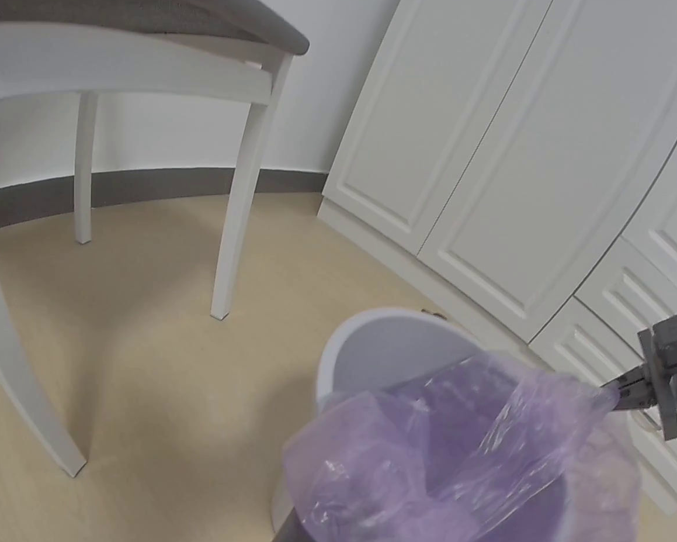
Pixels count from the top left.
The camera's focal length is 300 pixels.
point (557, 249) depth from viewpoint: 65.5 centimeters
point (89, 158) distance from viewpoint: 46.4 centimeters
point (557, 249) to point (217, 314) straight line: 77.6 centimeters
